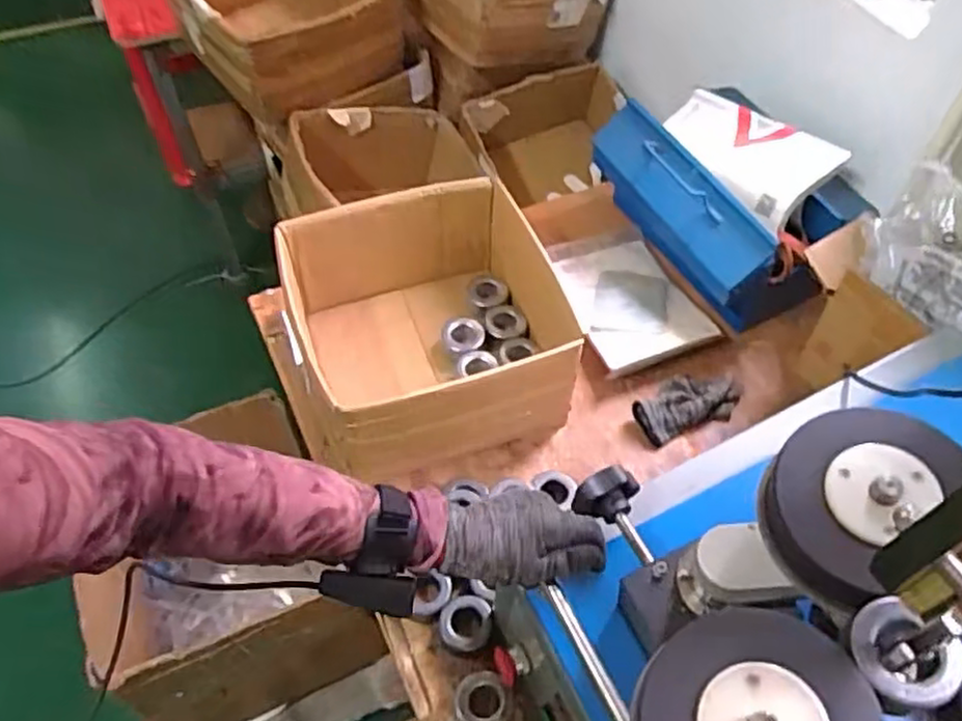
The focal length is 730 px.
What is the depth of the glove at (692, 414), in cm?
104.0
